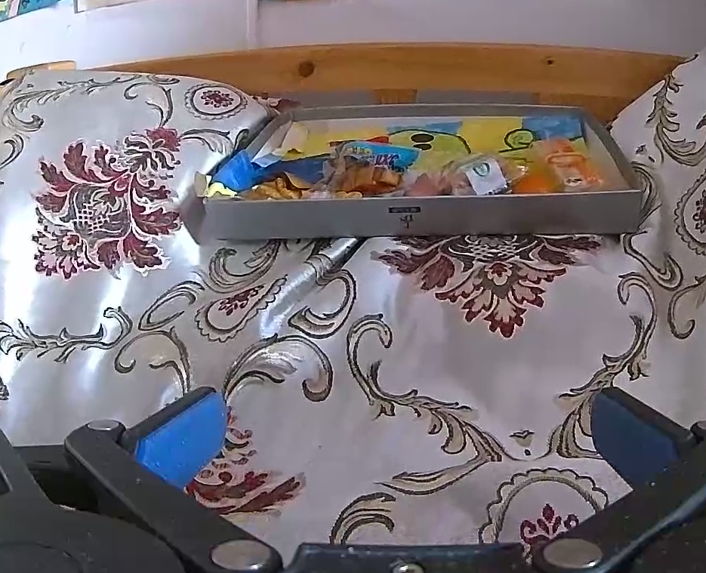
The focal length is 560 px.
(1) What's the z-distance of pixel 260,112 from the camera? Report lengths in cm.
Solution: The distance between the lens and pixel 260,112 is 59.6 centimeters.
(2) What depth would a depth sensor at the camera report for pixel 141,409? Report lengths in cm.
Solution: Along the camera's viewing axis, pixel 141,409 is 33.5 centimeters out.
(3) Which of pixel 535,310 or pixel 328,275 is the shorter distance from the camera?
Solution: Comparing how far pixel 535,310 and pixel 328,275 are from the camera, the nearer is pixel 535,310.
